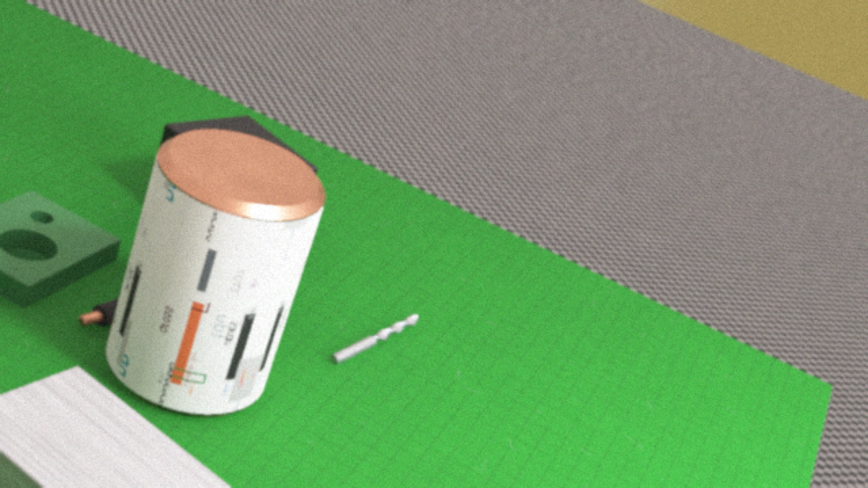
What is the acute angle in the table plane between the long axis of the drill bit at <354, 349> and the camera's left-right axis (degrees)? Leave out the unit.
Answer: 56
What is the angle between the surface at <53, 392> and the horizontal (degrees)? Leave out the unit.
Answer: 0
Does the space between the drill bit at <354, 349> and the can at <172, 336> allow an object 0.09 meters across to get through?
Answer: Nope
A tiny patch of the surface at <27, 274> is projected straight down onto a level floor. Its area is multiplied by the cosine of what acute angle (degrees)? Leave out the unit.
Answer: 0
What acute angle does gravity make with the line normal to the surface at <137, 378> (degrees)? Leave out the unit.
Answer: 90
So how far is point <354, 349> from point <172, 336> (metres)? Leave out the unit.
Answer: 0.13
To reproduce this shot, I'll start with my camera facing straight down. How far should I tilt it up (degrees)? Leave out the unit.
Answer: 64
